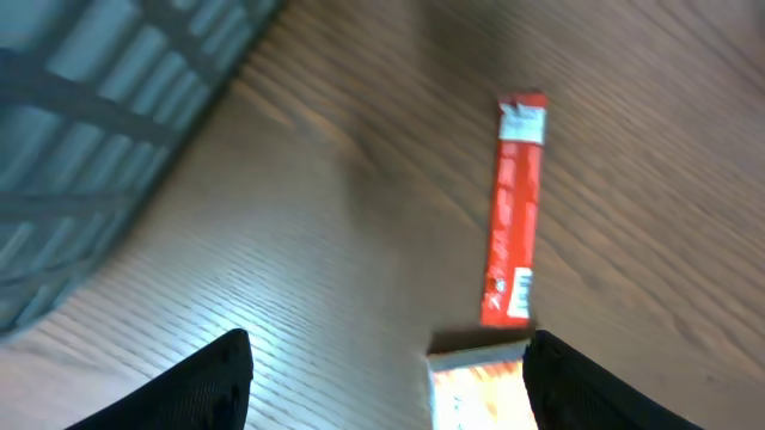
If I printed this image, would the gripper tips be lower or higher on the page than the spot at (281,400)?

Higher.

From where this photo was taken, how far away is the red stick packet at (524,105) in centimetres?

Around 26.0 cm.

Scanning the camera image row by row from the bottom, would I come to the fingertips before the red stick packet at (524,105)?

Yes.

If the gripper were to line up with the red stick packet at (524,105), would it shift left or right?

Right.

